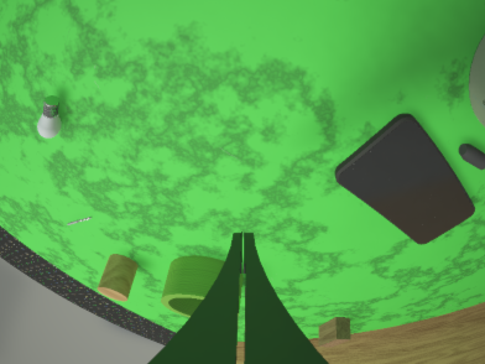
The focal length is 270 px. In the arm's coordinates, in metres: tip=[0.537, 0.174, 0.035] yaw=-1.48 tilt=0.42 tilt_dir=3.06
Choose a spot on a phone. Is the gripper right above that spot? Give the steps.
Phone: pixel (407, 181)
Going straight down, the gripper lands at: (251, 159)
Offset right in the picture ≈ 0.116 m
Offset up in the picture ≈ 0.001 m
Picture right, in the arm's axes = (cos(yaw), sin(yaw)) = (cos(-1.48), sin(-1.48)) = (0.091, -0.996)
Picture up, in the arm's axes = (-sin(yaw), cos(yaw)) = (0.996, 0.091)
Move = offset right × picture right + offset up × picture up = 0.116 × (0.091, -0.996) + 0.001 × (0.996, 0.091) = (0.012, -0.115) m
Target = tip + move = (0.537, 0.174) + (0.012, -0.115) = (0.549, 0.059) m
Distance to move = √(0.012² + (-0.115)²) = 0.116 m
Lined up (within 0.02 m)? 0.116 ≥ 0.02, so no
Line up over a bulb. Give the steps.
Bulb: pixel (50, 118)
Going straight down, the gripper lands at: (251, 159)
Offset right in the picture ≈ -0.139 m
Offset up in the picture ≈ 0.046 m
Picture right, in the arm's axes = (cos(yaw), sin(yaw)) = (cos(-1.48), sin(-1.48)) = (0.091, -0.996)
Picture up, in the arm's axes = (-sin(yaw), cos(yaw)) = (0.996, 0.091)
Move = offset right × picture right + offset up × picture up = -0.139 × (0.091, -0.996) + 0.046 × (0.996, 0.091) = (0.033, 0.143) m
Target = tip + move = (0.537, 0.174) + (0.033, 0.143) = (0.570, 0.317) m
Distance to move = √(0.033² + 0.143²) = 0.147 m
Lined up already (within 0.02 m)? 0.147 ≥ 0.02, so no
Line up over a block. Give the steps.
Block: pixel (334, 332)
Going straight down, the gripper lands at: (251, 159)
Offset right in the picture ≈ 0.160 m
Offset up in the picture ≈ -0.334 m
Picture right, in the arm's axes = (cos(yaw), sin(yaw)) = (cos(-1.48), sin(-1.48)) = (0.091, -0.996)
Picture up, in the arm's axes = (-sin(yaw), cos(yaw)) = (0.996, 0.091)
Move = offset right × picture right + offset up × picture up = 0.160 × (0.091, -0.996) + (-0.334) × (0.996, 0.091) = (-0.318, -0.190) m
Target = tip + move = (0.537, 0.174) + (-0.318, -0.190) = (0.219, -0.016) m
Distance to move = √((-0.318)² + (-0.190)²) = 0.370 m
Lined up already (within 0.02 m)? 0.370 ≥ 0.02, so no
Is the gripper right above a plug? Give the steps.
Plug: pixel (476, 159)
Going straight down, the gripper lands at: (251, 159)
Offset right in the picture ≈ 0.163 m
Offset up in the picture ≈ 0.035 m
Picture right, in the arm's axes = (cos(yaw), sin(yaw)) = (cos(-1.48), sin(-1.48)) = (0.091, -0.996)
Picture up, in the arm's axes = (-sin(yaw), cos(yaw)) = (0.996, 0.091)
Move = offset right × picture right + offset up × picture up = 0.163 × (0.091, -0.996) + 0.035 × (0.996, 0.091) = (0.050, -0.159) m
Target = tip + move = (0.537, 0.174) + (0.050, -0.159) = (0.587, 0.015) m
Distance to move = √(0.050² + (-0.159)²) = 0.167 m
Lined up (within 0.02 m)? 0.167 ≥ 0.02, so no
